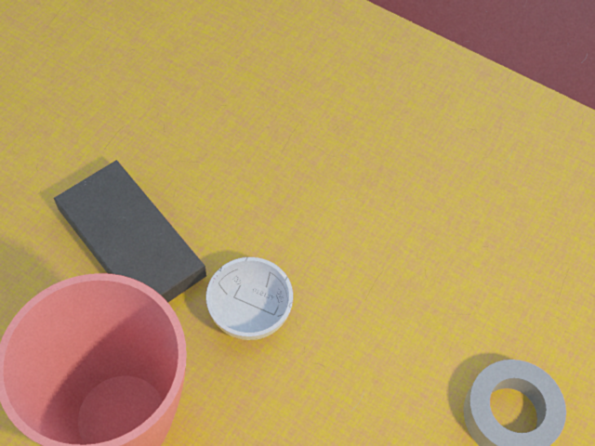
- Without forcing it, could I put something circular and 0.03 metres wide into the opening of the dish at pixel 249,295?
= Yep.
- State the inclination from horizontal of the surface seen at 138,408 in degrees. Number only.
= 0
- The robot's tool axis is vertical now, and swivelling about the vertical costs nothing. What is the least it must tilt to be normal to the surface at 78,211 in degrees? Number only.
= 0
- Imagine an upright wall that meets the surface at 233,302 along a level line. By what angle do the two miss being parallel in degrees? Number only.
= 90
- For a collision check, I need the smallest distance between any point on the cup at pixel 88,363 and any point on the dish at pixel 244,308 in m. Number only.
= 0.04
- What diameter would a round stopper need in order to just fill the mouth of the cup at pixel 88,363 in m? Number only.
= 0.08
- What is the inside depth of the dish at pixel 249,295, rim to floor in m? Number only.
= 0.02
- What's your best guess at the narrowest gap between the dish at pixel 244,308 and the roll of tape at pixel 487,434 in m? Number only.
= 0.11
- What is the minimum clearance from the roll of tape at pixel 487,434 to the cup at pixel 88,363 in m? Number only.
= 0.16
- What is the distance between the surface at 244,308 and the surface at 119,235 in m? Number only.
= 0.09
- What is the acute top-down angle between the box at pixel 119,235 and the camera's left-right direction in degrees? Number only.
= 51
